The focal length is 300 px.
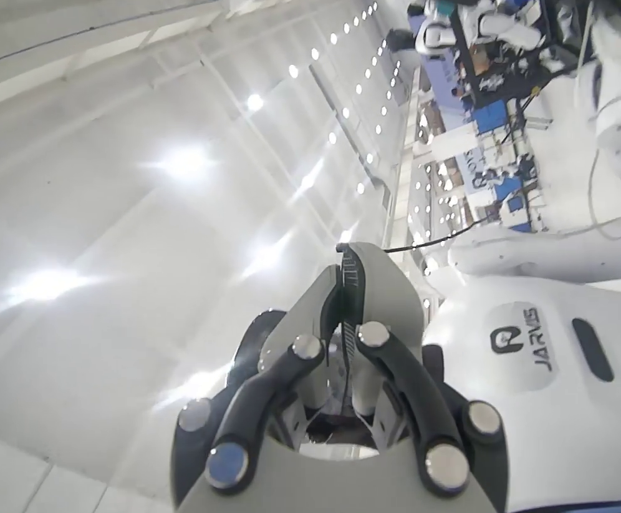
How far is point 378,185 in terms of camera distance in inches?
260.74

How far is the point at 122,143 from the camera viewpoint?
11.166ft

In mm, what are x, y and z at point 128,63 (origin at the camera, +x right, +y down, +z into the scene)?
(-2076, -2218, 3509)

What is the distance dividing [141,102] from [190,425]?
438.8cm

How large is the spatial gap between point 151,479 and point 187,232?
264.5 centimetres

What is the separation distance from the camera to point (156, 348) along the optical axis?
10.769 feet

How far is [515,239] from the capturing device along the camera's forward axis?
0.452 meters

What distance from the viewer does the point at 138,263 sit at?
3325 mm

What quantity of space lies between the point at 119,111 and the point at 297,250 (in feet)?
9.391

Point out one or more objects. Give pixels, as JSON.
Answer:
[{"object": "thin zip tie", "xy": [429, 243]}]

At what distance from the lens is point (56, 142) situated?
9.837ft

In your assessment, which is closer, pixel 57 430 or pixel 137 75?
pixel 57 430

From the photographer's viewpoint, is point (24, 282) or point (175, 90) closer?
point (24, 282)

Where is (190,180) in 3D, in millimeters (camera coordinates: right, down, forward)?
(-1443, -944, 3848)

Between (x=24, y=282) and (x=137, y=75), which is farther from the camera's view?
(x=137, y=75)

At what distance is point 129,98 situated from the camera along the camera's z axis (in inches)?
137.61

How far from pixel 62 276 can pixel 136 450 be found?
1829mm

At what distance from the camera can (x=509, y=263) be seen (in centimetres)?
44.5
